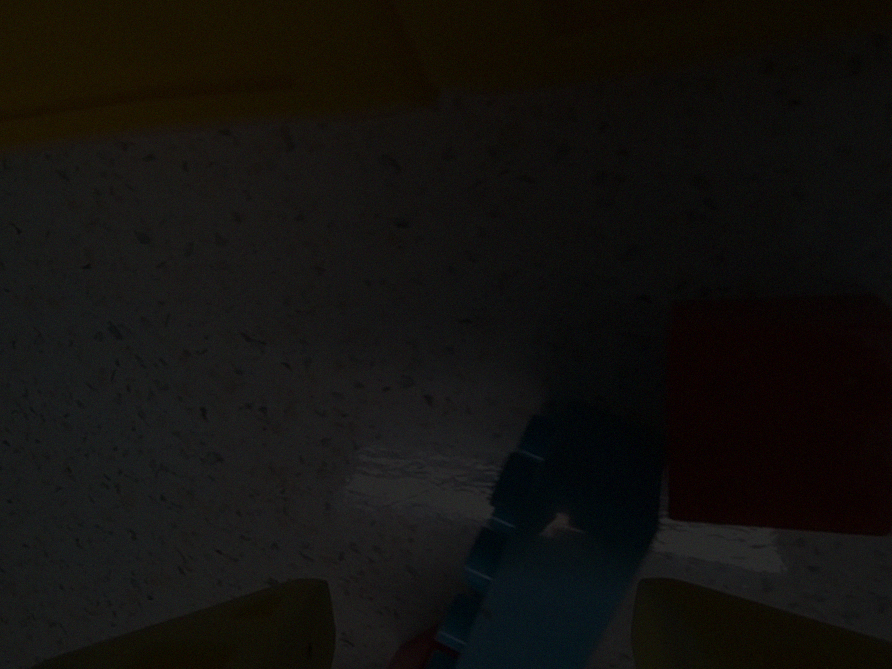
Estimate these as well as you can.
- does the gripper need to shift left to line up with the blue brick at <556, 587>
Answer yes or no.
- no
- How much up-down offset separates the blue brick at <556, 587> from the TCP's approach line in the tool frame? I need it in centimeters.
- up by 0.4 centimeters
